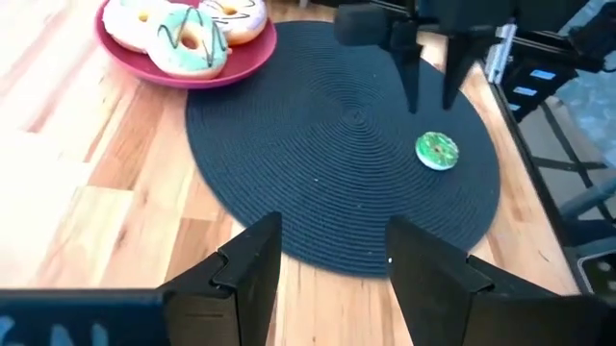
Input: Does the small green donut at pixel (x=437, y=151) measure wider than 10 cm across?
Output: No.
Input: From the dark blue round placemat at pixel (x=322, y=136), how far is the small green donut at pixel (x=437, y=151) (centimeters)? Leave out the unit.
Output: 13.4
